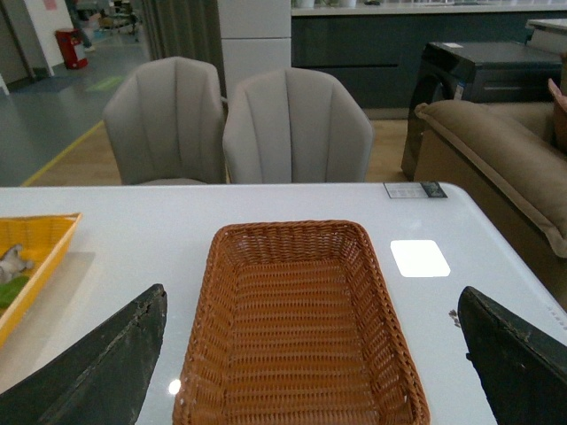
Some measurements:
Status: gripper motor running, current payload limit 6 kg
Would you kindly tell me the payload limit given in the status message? The payload limit is 6 kg.
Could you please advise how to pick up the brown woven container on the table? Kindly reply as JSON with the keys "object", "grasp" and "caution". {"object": "brown woven container", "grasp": "pinch the raised rim with one jaw inside and one outside", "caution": "lift slowly and keep it level, and avoid squeezing hard enough to bend the weave"}
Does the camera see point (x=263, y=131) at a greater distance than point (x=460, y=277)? Yes.
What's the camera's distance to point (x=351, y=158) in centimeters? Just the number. 108.9
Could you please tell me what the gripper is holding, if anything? Nothing; the jaws are open.
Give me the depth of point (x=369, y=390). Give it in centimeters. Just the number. 40.4
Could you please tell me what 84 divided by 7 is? 84 divided by 7 is 12.
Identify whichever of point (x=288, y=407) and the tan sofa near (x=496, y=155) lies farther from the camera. tan sofa near (x=496, y=155)
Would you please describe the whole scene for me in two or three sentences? A white table holds an empty brown woven basket, with part of a yellow container visible at the left edge and a small white square lying on the right side. Two dark gripper fingers reach in from the lower corners. Behind the table are padded grey-beige seats, a tan upholstered seat and some cabinets.
